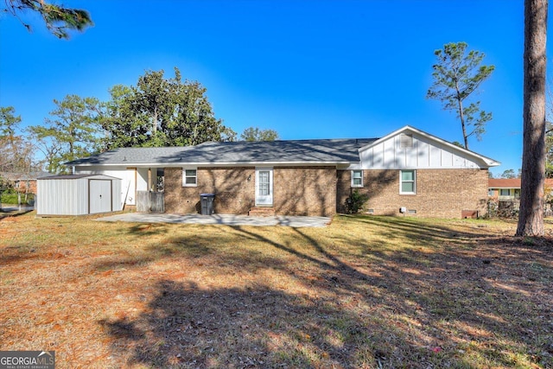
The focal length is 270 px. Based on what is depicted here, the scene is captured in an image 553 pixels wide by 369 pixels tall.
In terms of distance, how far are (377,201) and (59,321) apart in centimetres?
1415

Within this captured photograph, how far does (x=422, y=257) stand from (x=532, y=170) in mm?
4353

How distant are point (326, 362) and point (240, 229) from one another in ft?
24.2

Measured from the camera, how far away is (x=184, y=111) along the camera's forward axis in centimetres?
3045

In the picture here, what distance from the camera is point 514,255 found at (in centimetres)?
612

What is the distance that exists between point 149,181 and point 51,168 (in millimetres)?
24887

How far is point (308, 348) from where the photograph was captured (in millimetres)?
2654

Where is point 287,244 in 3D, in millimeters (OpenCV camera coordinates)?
(294, 1647, 7398)

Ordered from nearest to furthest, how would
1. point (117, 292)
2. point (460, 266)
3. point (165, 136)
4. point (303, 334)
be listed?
point (303, 334), point (117, 292), point (460, 266), point (165, 136)

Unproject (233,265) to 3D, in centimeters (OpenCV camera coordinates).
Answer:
(-86, 163, 545)

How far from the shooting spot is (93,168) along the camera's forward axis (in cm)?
1570

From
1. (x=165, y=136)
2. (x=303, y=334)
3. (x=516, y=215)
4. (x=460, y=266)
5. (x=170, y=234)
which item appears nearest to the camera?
(x=303, y=334)

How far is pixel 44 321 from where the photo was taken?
10.2 feet

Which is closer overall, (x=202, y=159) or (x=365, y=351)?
(x=365, y=351)

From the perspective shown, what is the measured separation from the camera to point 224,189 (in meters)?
14.1

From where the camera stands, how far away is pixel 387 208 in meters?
14.7

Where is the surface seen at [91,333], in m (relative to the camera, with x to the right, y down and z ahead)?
(-1.98, 1.59, 2.90)

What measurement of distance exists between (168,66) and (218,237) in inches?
1119

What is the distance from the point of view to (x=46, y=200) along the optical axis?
12898mm

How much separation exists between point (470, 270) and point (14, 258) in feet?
30.1

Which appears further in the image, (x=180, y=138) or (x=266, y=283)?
(x=180, y=138)

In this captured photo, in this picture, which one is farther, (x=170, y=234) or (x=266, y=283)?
(x=170, y=234)

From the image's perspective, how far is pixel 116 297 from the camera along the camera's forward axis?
3.82 m
